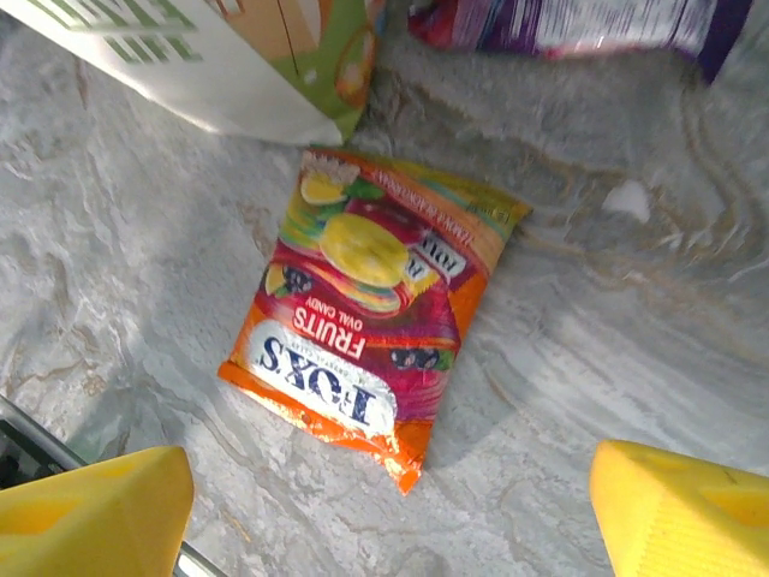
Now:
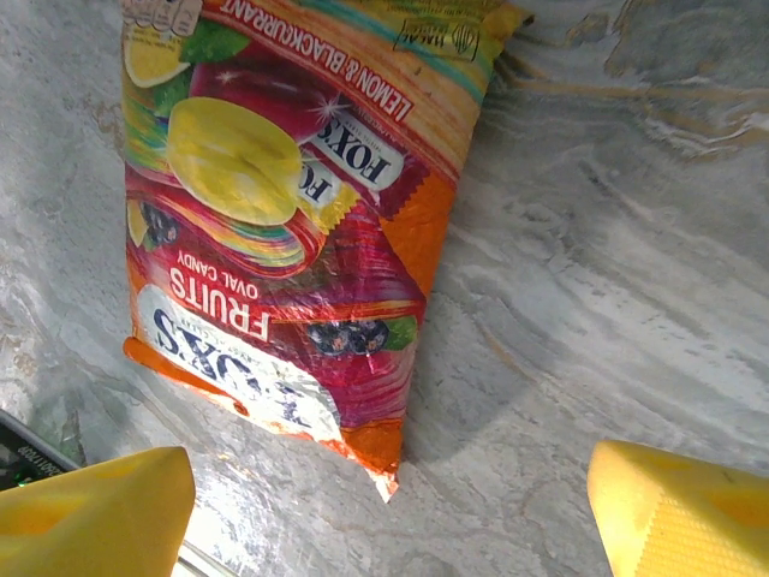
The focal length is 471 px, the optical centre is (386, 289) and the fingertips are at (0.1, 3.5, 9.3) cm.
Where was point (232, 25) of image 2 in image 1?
[375, 184]
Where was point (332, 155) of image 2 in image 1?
[426, 255]
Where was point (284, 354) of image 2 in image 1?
[369, 366]
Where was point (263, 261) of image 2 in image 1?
[371, 307]
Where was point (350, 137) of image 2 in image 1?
[437, 247]
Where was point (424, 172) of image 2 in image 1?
[474, 271]
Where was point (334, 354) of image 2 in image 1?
[404, 367]
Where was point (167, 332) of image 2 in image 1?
[273, 353]
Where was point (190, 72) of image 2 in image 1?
[346, 201]
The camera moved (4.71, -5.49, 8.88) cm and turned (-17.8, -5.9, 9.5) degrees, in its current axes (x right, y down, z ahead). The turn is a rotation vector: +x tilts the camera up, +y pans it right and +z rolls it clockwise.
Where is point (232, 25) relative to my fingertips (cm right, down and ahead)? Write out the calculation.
In image 1: (375, 184)
Lens distortion: small
With the camera's turn undone = (375, 184) rotated by (17.8, 5.9, -9.5) degrees = (393, 13)
Shift in x = 393 - 232 = 161 px
Pixels from centre = 393 - 386 = 7 px
Depth = (focal length * move right - pixels from centre * move ahead) / shift = (471 * 4.71 - 7 * 8.88) / 161 = (2218.41 - 62.16) / 161 = 2156.25 / 161 = 13.4 cm
Right of the camera = (x - centre x) * depth / focal length = (232 - 386) * 13.4 / 471 = -4.4 cm
Down from the camera = (y - centre y) * depth / focal length = (25 - 289) * 13.4 / 471 = -7.5 cm
From the fingertips = (right, down, depth) - fingertips = (-4.4, -7.5, 13.4) - (0.1, 3.5, 9.3) = (-4.5, -11.0, 4.1) cm
If I closed now, would that point be between the fingertips? no
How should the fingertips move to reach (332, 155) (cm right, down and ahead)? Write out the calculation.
In image 1: (426, 255)
Lens distortion: small
With the camera's turn undone = (426, 255) rotated by (17.8, 5.9, -9.5) degrees = (461, 87)
Shift in x = 461 - 332 = 129 px
Pixels from centre = 461 - 386 = 75 px
Depth = (focal length * move right - pixels from centre * move ahead) / shift = (471 * 4.71 - 75 * 8.88) / 129 = (2218.41 - 666) / 129 = 1552.41 / 129 = 12.0 cm
Right of the camera = (x - centre x) * depth / focal length = (332 - 386) * 12.0 / 471 = -1.4 cm
Down from the camera = (y - centre y) * depth / focal length = (155 - 289) * 12.0 / 471 = -3.4 cm
From the fingertips = (right, down, depth) - fingertips = (-1.4, -3.4, 12.0) - (0.1, 3.5, 9.3) = (-1.5, -6.9, 2.7) cm
If I closed now, would that point be between the fingertips? no
